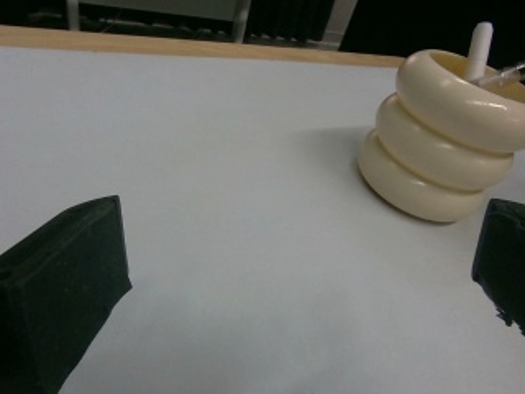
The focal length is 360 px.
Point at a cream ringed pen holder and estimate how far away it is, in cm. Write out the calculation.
Location: (450, 133)
Opposite edges: (381, 105), (508, 171)
Size in the image = √((508 - 381)² + (171 - 105)²) = 143 px
Real size ≈ 9.7 cm
Distance from the camera = focal length · real size / size in the image = 360 · 9.7 / 143 = 24.4 cm
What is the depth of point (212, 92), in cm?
33.3
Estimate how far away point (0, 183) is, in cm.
19.1
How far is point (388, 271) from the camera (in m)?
0.220
